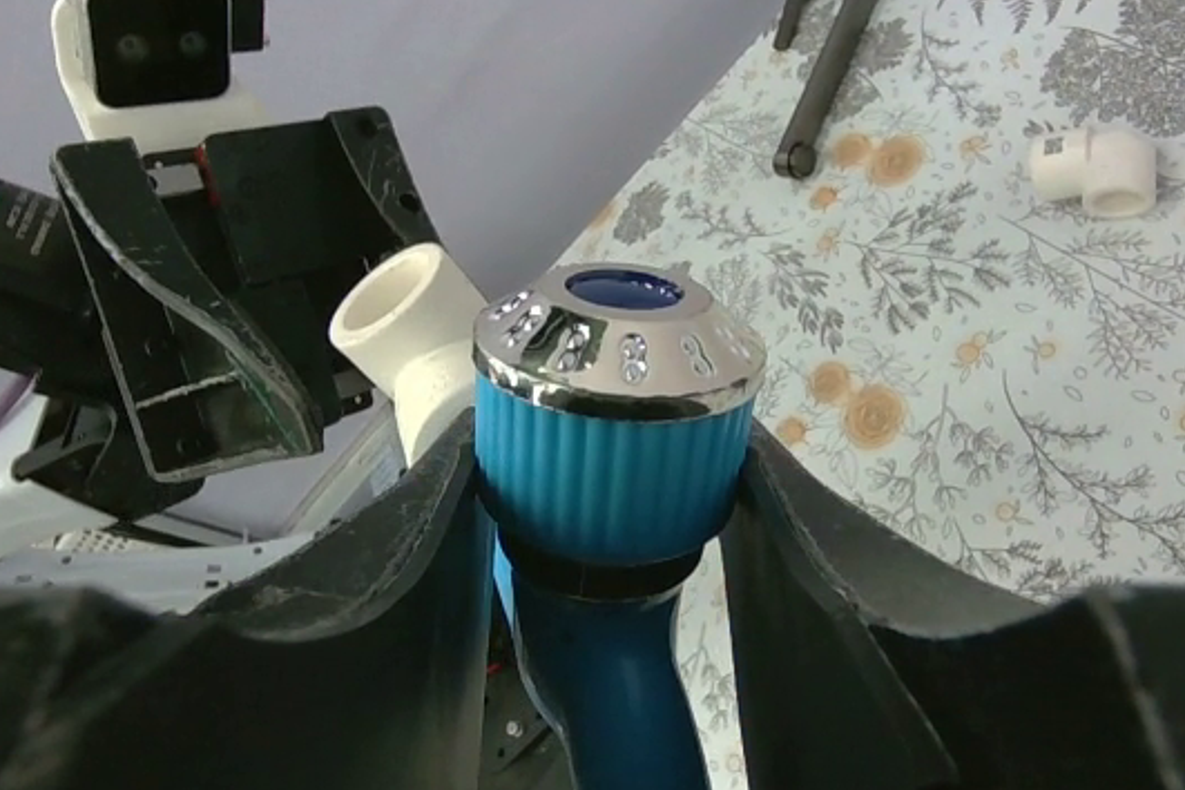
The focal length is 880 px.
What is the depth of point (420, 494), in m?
0.105
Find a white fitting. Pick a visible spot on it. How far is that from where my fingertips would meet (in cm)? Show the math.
Where the fingertips would meet: at (610, 432), depth ~ 14.9 cm
White fitting: at (1105, 168), depth ~ 44.8 cm
Ahead = object depth - fingertip depth = 44.8 - 14.9 = 29.9 cm
Right of the fingertips ~ 25.1 cm
Down from the fingertips ~ -10.0 cm
Distance = sqrt(ahead**2 + right**2 + down**2) = sqrt(29.9**2 + 25.1**2 + (-10.0)**2) = 40.3 cm
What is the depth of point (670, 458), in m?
0.103
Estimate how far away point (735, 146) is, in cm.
69.8
